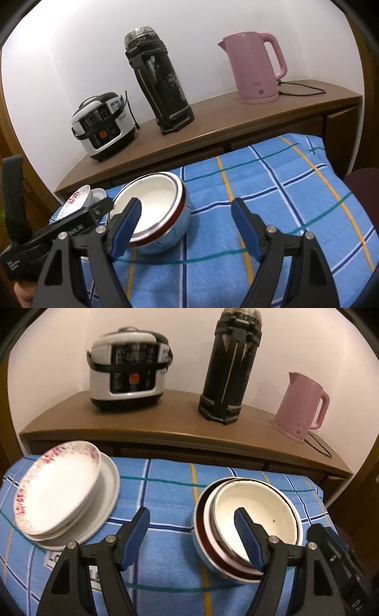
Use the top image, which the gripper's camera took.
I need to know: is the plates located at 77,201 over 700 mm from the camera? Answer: no
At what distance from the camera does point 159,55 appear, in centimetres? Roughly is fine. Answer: 31 cm
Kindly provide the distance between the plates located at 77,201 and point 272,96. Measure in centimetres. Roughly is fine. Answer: 66 cm
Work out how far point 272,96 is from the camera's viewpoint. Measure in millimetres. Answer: 348 mm
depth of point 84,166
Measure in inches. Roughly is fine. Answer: 20 in
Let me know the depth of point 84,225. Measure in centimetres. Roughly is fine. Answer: 10 cm
